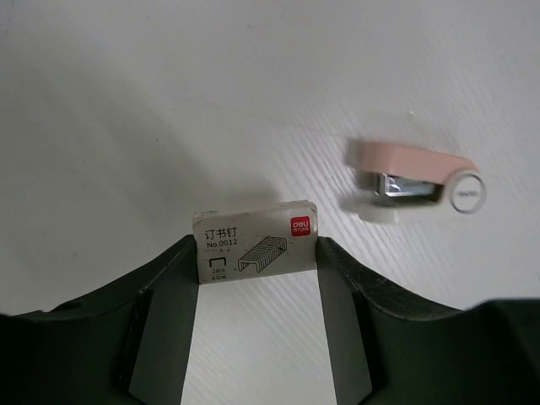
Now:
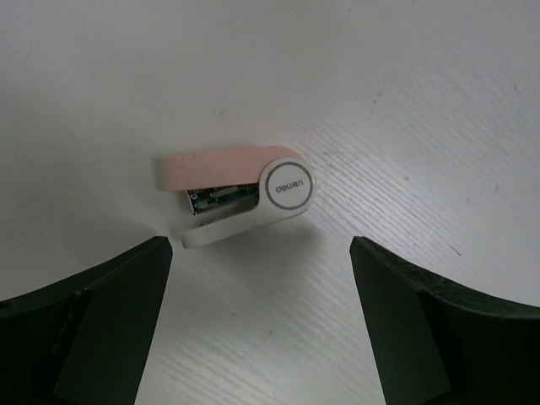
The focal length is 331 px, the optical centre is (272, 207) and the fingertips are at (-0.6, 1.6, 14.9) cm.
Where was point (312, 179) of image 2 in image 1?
[486, 194]
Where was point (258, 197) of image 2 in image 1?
[440, 196]
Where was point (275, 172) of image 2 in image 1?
[461, 180]
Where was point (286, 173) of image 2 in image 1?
[468, 183]
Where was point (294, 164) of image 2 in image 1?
[477, 177]
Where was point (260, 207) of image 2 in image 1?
[442, 205]
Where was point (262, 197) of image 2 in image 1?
[445, 197]
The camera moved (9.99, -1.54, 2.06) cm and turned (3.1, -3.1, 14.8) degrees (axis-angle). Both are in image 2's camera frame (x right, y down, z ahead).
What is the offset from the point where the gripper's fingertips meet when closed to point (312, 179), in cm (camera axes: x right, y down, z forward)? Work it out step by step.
Match in image 1: (486, 194)
Lens distortion: small
With the camera's turn undone = (486, 194) rotated by (-3.1, 3.1, -14.8) degrees = (502, 153)
Parallax in x = 502 - 312 = 190 px
Pixels from centre = 502 - 272 = 230 px
Depth = (focal length × move right - pixels from centre × move ahead) / parallax = (331 × 9.99 - 230 × 2.06) / 190 = (3306.69 - 473.8) / 190 = 2832.89 / 190 = 14.9 cm
Right of the camera = (x - centre x) × depth / focal length = (312 - 272) × 14.9 / 331 = 1.8 cm
Down from the camera = (y - centre y) × depth / focal length = (179 - 207) × 14.9 / 331 = -1.3 cm
Offset = (right, down, depth) - fingertips = (1.8, -1.3, 14.9) - (-0.6, 1.6, 14.9) = (2.4, -2.9, 0.0) cm
Is that point where the fingertips would close? no
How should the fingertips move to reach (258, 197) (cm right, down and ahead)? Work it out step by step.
Match in image 1: (440, 196)
Lens distortion: small
With the camera's turn undone = (440, 196) rotated by (-3.1, 3.1, -14.8) degrees = (456, 168)
Parallax in x = 456 - 258 = 198 px
Pixels from centre = 456 - 272 = 184 px
Depth = (focal length × move right - pixels from centre × move ahead) / parallax = (331 × 9.99 - 184 × 2.06) / 198 = (3306.69 - 379.04) / 198 = 2927.65 / 198 = 14.8 cm
Right of the camera = (x - centre x) × depth / focal length = (258 - 272) × 14.8 / 331 = -0.6 cm
Down from the camera = (y - centre y) × depth / focal length = (197 - 207) × 14.8 / 331 = -0.4 cm
Offset = (right, down, depth) - fingertips = (-0.6, -0.4, 14.8) - (-0.6, 1.6, 14.9) = (0.0, -2.0, -0.1) cm
Is that point where the fingertips would close? maybe
